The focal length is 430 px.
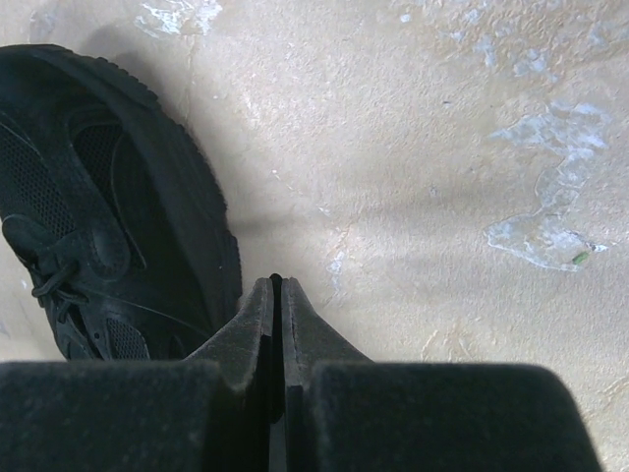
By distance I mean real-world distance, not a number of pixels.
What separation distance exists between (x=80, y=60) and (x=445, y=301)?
181mm

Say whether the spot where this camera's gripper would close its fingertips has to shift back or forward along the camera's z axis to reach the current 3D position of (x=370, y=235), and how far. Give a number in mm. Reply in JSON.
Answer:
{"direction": "forward", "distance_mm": 34}

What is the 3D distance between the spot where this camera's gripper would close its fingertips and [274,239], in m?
0.06

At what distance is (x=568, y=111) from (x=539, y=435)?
135 mm

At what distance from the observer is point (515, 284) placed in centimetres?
16.8

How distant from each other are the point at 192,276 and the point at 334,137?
82mm

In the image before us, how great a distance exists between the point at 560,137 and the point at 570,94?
0.01 metres

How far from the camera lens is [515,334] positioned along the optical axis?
17.7cm

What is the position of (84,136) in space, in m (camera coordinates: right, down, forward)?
(-0.090, -0.039, 0.159)

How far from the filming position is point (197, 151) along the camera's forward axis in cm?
19.3

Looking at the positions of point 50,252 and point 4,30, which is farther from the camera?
point 4,30

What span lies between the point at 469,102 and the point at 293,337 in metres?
0.10

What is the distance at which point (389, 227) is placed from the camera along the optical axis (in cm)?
17.8

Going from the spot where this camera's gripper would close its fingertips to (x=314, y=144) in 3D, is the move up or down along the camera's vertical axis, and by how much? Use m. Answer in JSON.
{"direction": "up", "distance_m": 0.055}

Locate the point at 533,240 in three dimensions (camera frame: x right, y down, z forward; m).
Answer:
(0.078, 0.002, 0.159)

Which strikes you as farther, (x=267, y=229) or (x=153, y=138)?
(x=267, y=229)

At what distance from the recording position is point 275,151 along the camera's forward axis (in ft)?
0.60

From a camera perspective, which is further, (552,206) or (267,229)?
(267,229)

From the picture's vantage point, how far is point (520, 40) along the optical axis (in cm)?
13.6

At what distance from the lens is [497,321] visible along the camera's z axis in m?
0.18

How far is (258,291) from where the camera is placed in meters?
0.13

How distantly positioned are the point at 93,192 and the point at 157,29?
0.08 metres

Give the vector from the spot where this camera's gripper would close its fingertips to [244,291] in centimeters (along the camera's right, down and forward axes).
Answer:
(-2.5, 1.2, 7.4)

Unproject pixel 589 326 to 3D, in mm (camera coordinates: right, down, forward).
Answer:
(102, 34, 164)

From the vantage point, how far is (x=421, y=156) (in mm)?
162

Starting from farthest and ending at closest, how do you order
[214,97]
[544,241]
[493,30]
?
[214,97]
[544,241]
[493,30]

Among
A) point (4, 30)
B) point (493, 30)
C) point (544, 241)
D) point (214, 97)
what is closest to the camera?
point (493, 30)
